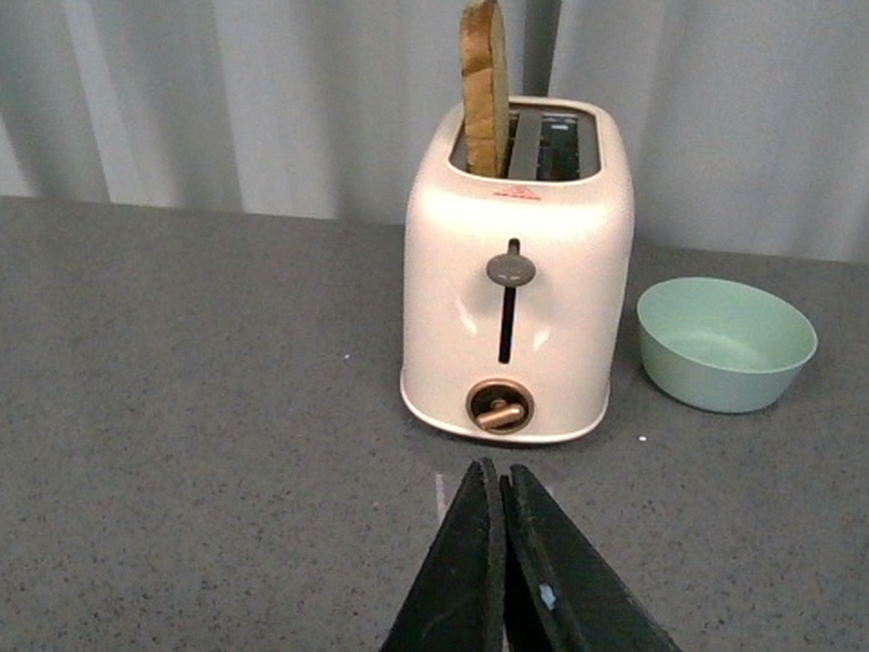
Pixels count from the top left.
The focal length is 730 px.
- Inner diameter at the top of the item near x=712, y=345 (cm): 11.5
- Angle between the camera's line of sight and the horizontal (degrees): 32
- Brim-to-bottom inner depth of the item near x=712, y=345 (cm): 4.2
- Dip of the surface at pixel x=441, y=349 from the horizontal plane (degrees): 88
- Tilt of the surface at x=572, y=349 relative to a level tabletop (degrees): 89
